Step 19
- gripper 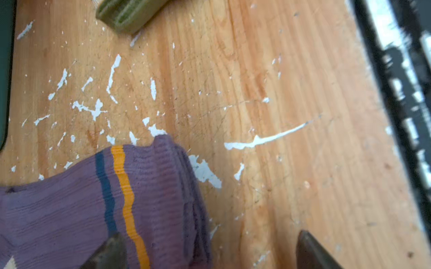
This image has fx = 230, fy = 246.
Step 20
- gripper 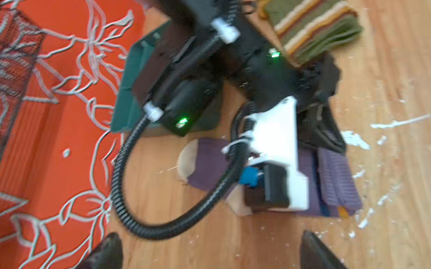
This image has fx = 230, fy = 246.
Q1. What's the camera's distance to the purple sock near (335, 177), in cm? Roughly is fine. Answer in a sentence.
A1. The z-distance from the camera to the purple sock near (335, 177) is 26 cm.

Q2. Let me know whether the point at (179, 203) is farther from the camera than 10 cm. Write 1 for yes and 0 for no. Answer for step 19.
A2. 1

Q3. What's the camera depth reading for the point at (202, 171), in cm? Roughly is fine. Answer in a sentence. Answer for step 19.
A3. The distance from the camera to the point at (202, 171) is 15 cm.

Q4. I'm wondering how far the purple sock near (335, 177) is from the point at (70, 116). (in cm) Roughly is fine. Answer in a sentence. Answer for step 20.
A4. Measured point to point, the point at (70, 116) and the purple sock near (335, 177) are 64 cm apart.

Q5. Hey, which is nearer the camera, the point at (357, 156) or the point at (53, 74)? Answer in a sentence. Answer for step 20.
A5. For the point at (357, 156) versus the point at (53, 74), closer to the camera is the point at (357, 156).

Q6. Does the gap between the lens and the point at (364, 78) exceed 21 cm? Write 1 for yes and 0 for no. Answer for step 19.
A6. 0

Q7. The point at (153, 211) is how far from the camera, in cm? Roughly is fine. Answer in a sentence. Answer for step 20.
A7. The camera sees the point at (153, 211) at a depth of 50 cm.

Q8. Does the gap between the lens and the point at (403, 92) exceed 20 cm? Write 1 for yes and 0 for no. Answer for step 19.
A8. 0

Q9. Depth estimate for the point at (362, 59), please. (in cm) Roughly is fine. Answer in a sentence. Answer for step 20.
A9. From where the picture was taken, the point at (362, 59) is about 29 cm away.

